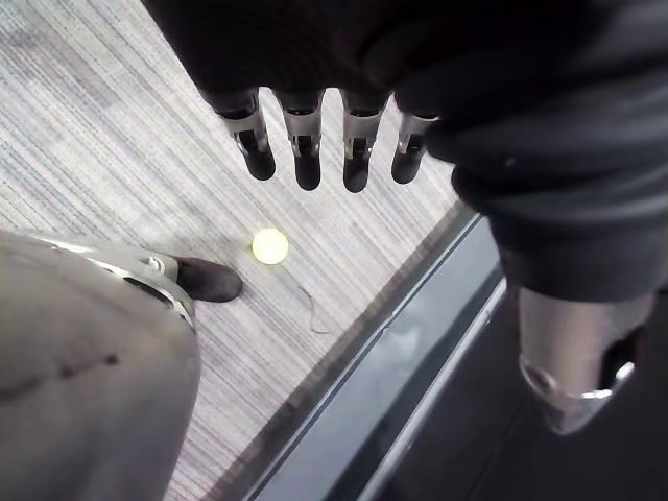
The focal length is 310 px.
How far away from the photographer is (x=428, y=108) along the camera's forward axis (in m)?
0.065

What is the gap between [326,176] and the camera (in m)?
0.645

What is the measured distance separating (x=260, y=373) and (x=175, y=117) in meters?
0.470

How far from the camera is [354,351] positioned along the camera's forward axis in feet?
1.761

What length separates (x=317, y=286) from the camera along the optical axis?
62.2 centimetres

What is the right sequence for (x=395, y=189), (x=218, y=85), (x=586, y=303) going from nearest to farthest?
1. (x=586, y=303)
2. (x=218, y=85)
3. (x=395, y=189)

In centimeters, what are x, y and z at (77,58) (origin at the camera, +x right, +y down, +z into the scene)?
(-42.3, -31.8, 49.8)

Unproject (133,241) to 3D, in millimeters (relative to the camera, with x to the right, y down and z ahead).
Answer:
(-343, -29, 516)

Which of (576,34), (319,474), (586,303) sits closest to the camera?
(576,34)

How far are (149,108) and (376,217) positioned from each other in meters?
0.454

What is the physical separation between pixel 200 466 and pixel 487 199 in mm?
628

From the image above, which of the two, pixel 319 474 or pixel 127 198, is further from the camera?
pixel 127 198

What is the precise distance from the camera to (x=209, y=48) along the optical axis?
0.076 meters

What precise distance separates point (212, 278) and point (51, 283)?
39.7 centimetres

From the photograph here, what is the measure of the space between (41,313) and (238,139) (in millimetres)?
99

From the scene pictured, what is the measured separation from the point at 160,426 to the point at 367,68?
0.179m

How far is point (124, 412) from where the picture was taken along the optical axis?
0.429 ft

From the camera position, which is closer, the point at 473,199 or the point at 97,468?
the point at 473,199

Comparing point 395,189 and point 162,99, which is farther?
point 395,189

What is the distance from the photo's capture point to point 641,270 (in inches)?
2.33

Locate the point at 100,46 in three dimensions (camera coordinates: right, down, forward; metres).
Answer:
(-0.395, -0.345, 0.510)

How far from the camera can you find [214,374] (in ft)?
1.771

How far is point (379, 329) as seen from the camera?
1.735 ft
